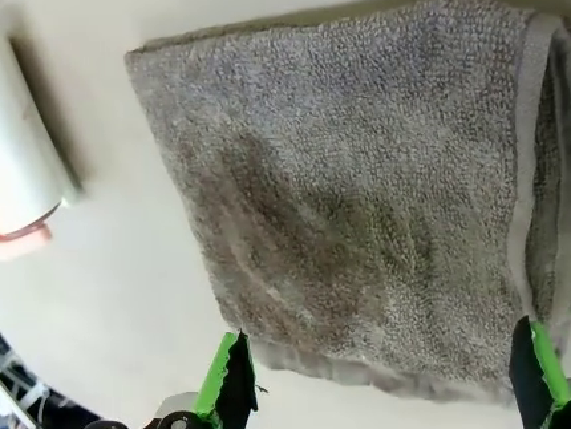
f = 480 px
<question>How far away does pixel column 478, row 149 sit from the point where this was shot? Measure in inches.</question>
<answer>Close to 4.8 in.</answer>
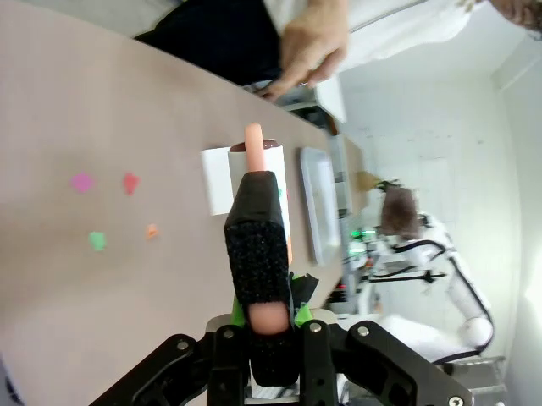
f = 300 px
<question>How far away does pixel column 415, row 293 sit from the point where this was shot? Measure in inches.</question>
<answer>Close to 148.1 in.</answer>
